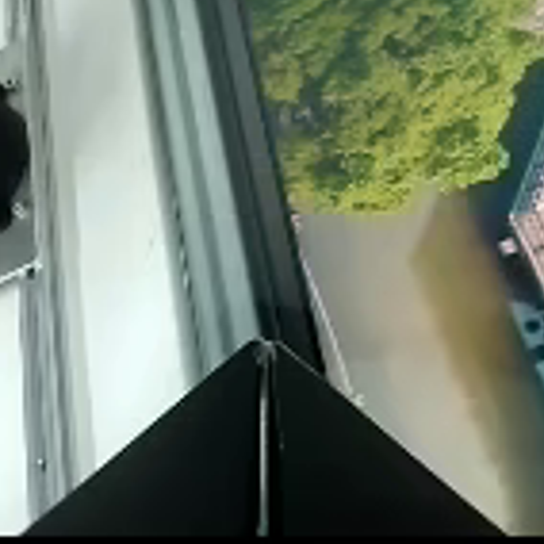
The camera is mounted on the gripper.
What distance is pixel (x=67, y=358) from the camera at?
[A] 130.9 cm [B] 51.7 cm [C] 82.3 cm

B

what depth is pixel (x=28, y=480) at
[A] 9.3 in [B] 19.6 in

B

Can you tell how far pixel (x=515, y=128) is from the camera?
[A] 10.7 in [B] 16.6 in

B

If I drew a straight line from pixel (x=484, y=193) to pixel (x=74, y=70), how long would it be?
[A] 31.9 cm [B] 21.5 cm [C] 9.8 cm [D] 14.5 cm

A

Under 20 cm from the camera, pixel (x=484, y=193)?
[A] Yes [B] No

B

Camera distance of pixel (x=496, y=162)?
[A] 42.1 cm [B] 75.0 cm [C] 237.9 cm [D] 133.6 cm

A

